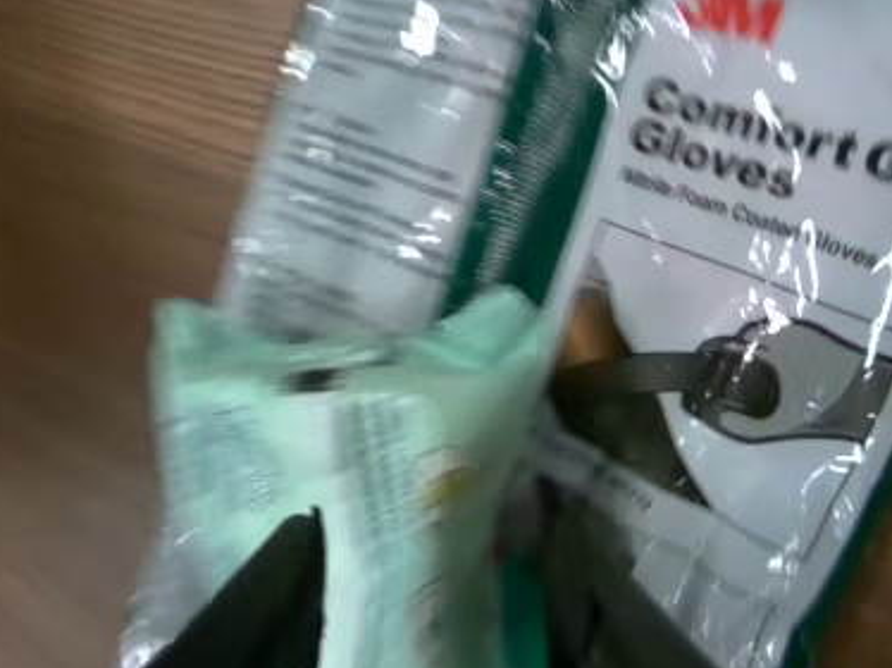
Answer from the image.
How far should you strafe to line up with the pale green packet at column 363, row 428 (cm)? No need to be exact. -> About 1 centimetre left.
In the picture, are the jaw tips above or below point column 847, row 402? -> In the picture, the jaw tips are below point column 847, row 402.
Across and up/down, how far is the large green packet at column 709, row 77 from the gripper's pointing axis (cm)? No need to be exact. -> It's 4 centimetres right and 5 centimetres up in the gripper's frame.
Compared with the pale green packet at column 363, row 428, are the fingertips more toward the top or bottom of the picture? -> The fingertips are nearer the bottom of the picture than the pale green packet at column 363, row 428.
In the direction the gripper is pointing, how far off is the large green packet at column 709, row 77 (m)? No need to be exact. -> About 0.06 metres along the axis.
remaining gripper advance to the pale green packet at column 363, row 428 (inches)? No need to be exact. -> Around 1 inch to go.
